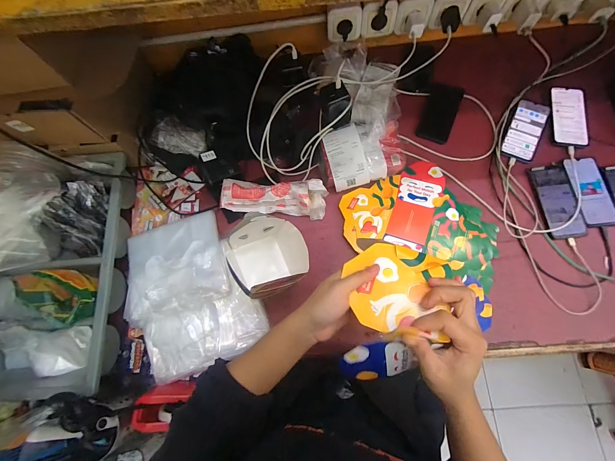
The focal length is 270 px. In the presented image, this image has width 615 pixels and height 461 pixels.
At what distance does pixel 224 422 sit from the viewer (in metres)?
0.355

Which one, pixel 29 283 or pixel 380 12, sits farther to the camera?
pixel 380 12

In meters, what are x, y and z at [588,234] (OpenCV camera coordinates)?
(0.621, 0.009, 0.606)

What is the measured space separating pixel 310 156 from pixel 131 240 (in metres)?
0.462

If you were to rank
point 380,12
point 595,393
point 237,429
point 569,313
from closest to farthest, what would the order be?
point 237,429, point 569,313, point 380,12, point 595,393

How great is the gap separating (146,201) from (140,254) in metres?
0.141

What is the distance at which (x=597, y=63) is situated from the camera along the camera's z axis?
2.204 ft

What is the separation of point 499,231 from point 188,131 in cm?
75.7

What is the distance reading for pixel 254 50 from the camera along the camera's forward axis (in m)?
0.729

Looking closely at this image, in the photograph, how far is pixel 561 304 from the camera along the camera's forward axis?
57.0cm

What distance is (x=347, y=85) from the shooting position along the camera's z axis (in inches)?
25.44

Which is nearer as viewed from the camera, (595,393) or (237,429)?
(237,429)

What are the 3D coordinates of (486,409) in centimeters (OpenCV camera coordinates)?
(82.5, 82.1, 126.1)

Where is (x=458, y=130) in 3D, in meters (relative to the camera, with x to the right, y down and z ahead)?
(0.377, -0.248, 0.682)

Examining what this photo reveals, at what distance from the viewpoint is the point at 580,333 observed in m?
0.557

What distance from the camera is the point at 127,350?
61.1cm

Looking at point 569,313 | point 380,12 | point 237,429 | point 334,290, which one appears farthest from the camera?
point 380,12

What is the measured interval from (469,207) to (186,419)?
64.9 centimetres

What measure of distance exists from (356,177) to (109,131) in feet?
1.823

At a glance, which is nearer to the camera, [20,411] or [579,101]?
[20,411]

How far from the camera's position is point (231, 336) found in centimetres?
56.8

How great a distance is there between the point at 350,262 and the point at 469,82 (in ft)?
2.201

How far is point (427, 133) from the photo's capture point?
2.262 feet
